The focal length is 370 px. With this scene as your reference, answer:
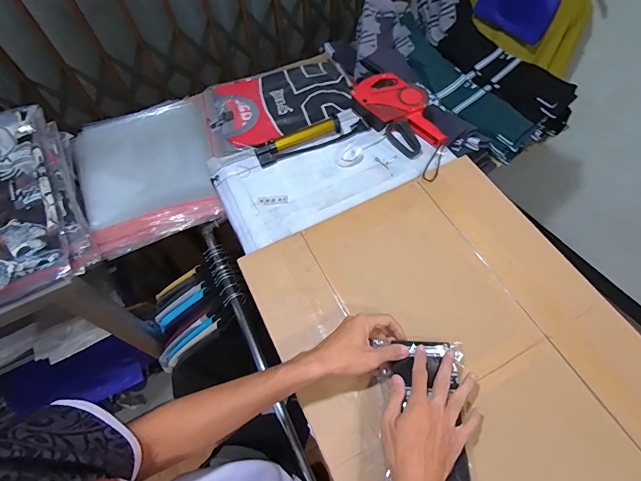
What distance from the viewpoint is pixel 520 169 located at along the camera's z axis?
1.603m

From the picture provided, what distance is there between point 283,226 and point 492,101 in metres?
0.643

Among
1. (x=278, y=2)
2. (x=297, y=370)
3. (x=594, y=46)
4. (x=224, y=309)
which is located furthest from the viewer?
(x=278, y=2)

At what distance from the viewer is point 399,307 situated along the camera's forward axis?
63.0 centimetres

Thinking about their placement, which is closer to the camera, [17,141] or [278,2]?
[17,141]

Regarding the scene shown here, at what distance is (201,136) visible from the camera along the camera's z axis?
924 millimetres

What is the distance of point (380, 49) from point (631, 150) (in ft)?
3.443

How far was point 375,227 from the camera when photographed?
2.249ft

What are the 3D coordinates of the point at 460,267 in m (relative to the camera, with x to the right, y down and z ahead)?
(0.254, 0.049, 0.665)

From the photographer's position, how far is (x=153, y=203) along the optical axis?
33.62 inches

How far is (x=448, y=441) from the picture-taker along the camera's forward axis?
453 mm

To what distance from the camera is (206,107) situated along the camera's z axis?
0.950 m

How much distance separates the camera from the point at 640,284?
4.456 ft

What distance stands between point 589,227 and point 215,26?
1825 mm

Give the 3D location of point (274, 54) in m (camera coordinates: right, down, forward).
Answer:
(-0.243, -0.990, 1.952)

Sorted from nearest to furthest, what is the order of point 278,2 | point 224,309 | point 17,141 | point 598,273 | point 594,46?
point 17,141, point 224,309, point 594,46, point 598,273, point 278,2

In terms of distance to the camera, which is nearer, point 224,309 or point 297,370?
point 297,370

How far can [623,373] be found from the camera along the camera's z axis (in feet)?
2.067

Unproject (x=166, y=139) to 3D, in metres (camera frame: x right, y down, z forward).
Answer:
(-0.389, -0.256, 0.931)

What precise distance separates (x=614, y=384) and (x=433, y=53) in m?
0.865

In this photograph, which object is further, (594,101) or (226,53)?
(226,53)

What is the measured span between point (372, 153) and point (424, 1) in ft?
1.871

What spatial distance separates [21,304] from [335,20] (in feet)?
6.221
